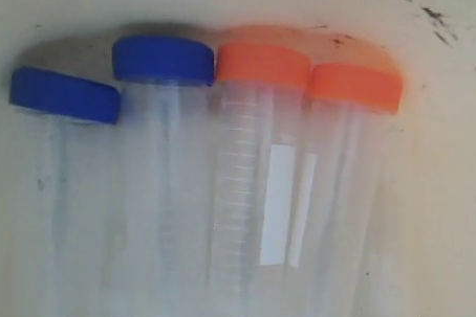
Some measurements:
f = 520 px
Need the orange-red cap seen at (372, 88)'s length. -> 1.3 inches
Ignore everything else; how wide is the blue cap seen at (39, 90)? -> 0.5 inches
The orange-red cap seen at (372, 88) width? -> 0.5 inches
